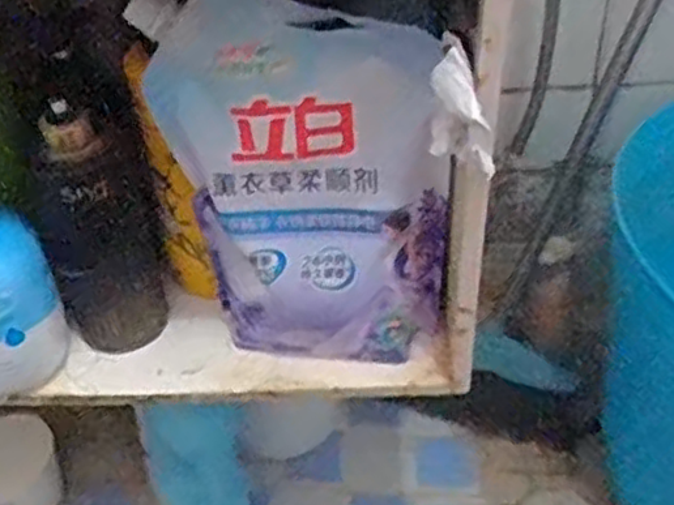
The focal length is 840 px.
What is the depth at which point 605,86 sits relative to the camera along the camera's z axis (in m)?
0.892

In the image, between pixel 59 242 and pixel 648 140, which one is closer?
pixel 59 242

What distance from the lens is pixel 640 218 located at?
936 millimetres

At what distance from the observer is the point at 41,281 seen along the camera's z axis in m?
0.549

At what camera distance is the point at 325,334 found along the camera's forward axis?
0.565 meters

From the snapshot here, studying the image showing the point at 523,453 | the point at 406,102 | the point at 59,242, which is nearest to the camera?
the point at 406,102

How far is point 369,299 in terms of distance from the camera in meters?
0.540

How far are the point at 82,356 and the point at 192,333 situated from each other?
0.264 ft

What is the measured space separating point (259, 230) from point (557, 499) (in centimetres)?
57.2

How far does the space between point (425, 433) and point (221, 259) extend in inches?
19.26

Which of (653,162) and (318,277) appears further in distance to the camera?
(653,162)

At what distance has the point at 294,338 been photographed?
571 mm

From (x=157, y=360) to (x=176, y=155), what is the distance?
0.525 ft

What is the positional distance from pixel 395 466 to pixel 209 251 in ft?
1.586

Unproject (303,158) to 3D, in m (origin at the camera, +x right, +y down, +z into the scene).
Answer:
(-0.020, -0.056, 0.498)

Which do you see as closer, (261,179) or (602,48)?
(261,179)

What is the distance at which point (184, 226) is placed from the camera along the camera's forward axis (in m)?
0.581

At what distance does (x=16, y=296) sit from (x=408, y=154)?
0.261m

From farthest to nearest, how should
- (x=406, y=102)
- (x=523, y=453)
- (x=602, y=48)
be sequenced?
(x=523, y=453), (x=602, y=48), (x=406, y=102)

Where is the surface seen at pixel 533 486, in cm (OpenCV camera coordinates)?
(21.6, 25.8, 94.5)

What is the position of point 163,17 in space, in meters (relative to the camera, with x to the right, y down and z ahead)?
(-0.098, -0.133, 0.469)

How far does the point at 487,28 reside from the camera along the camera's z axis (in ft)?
1.286

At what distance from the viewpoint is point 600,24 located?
0.857 m
